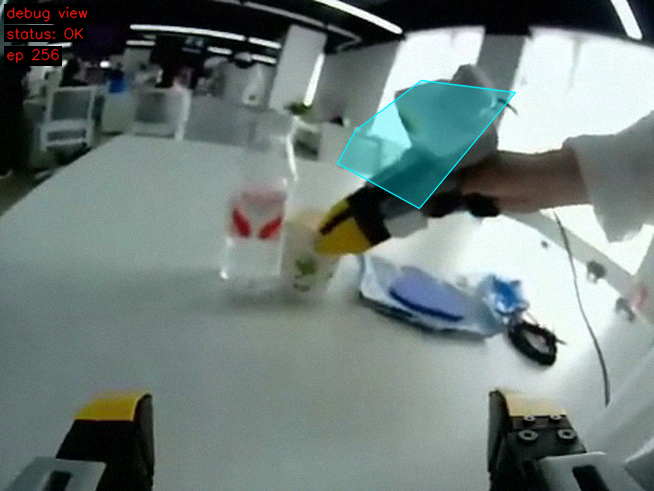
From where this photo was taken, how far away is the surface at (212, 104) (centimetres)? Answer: 142 cm
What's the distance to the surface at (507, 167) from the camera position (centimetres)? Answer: 22 cm
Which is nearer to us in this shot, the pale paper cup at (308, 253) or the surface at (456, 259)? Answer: the pale paper cup at (308, 253)
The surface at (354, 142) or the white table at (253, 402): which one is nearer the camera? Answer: the white table at (253, 402)
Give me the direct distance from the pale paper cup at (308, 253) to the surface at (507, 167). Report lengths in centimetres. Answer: 19 cm
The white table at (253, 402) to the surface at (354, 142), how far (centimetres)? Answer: 175 cm
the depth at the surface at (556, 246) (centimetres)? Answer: 152 cm
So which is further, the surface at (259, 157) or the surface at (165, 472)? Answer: the surface at (259, 157)
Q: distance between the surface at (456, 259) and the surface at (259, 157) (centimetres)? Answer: 49 cm
